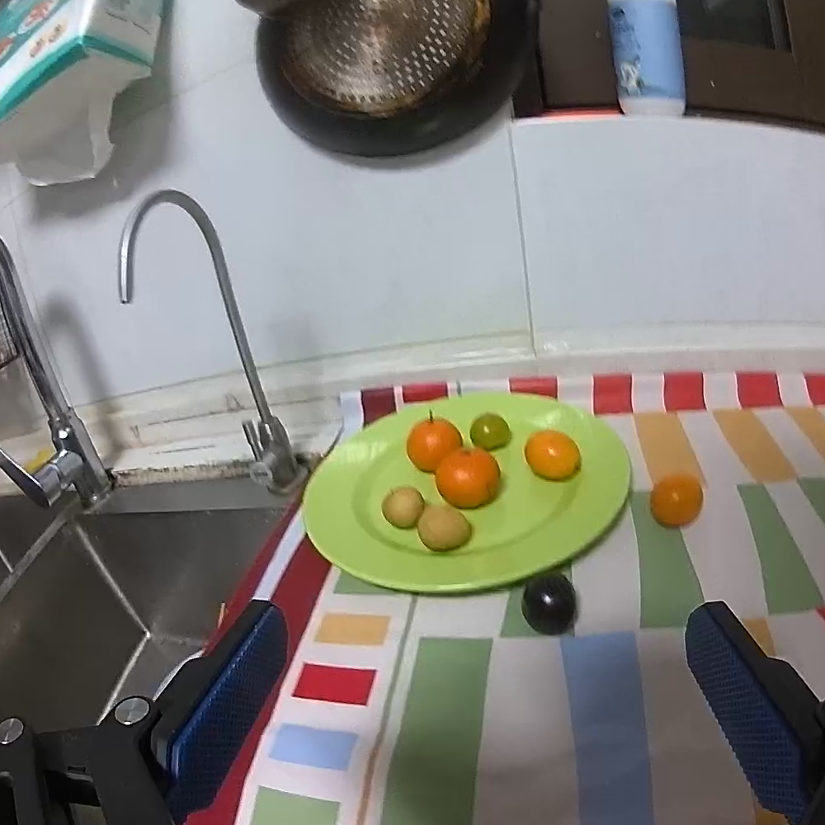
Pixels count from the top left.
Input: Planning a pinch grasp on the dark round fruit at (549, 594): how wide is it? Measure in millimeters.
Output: It measures about 25mm.
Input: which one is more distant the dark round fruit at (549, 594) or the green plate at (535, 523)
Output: The green plate lies farther out.
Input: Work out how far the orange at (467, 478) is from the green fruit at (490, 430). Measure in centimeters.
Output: They're about 7.1cm apart.
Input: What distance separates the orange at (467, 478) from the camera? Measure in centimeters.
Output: It's 30.7cm away.
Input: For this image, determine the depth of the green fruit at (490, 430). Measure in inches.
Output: It's roughly 14.5in from the lens.
